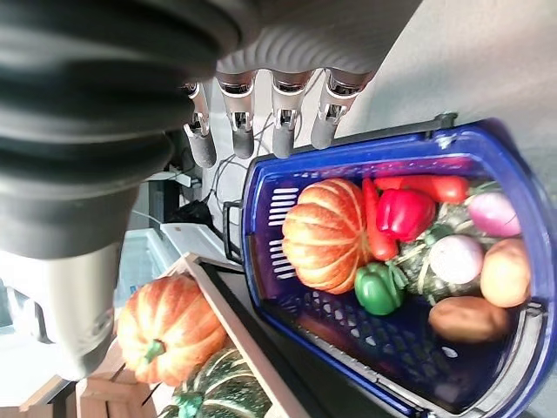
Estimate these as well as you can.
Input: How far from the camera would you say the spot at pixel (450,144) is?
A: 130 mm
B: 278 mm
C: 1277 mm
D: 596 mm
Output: B
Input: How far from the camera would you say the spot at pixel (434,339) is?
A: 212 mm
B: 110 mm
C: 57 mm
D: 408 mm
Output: D
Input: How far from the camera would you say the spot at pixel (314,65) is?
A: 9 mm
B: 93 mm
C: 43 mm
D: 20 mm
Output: B
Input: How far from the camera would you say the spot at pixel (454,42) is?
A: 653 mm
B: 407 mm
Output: A
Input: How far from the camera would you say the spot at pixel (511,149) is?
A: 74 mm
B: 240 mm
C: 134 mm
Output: B
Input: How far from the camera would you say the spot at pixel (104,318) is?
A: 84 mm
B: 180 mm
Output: A
